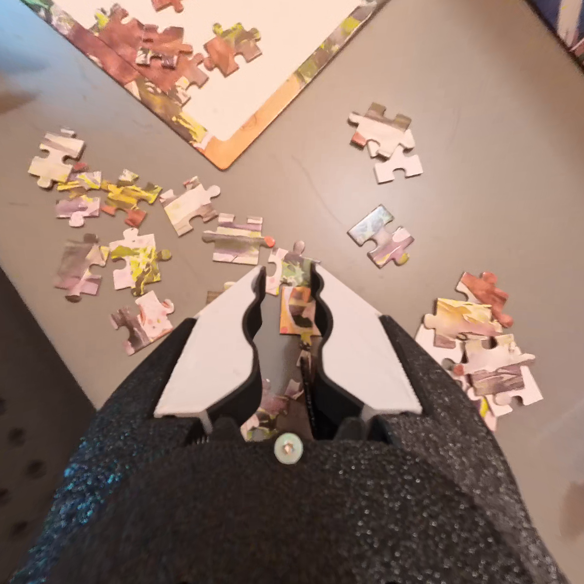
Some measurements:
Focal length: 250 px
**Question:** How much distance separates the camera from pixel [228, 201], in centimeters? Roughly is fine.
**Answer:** About 17 centimeters.

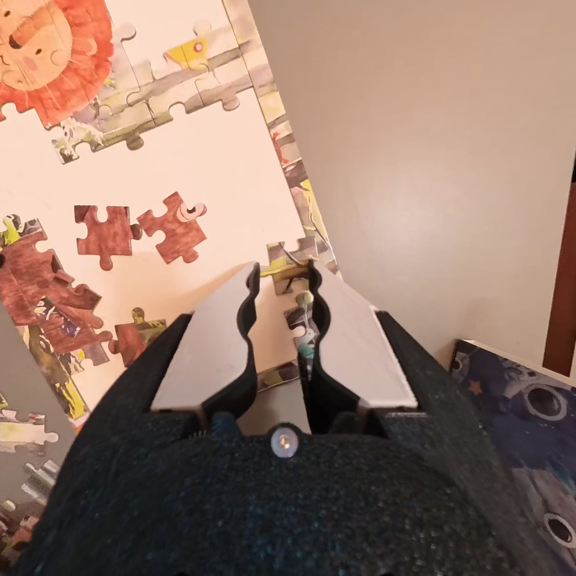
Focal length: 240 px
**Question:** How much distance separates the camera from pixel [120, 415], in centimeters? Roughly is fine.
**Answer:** About 6 centimeters.

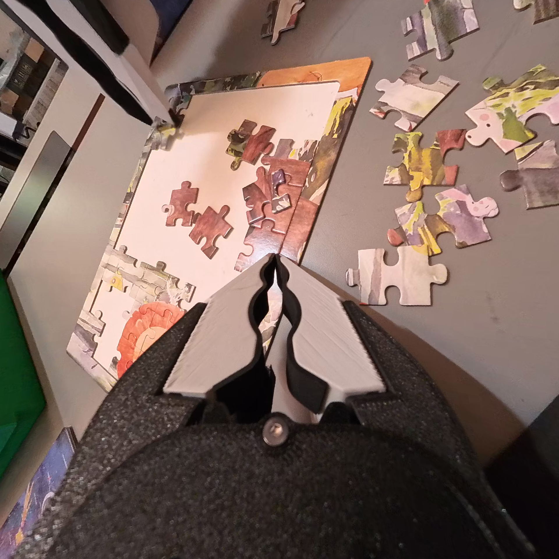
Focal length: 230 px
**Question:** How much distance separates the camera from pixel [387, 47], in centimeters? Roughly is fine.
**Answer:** About 15 centimeters.

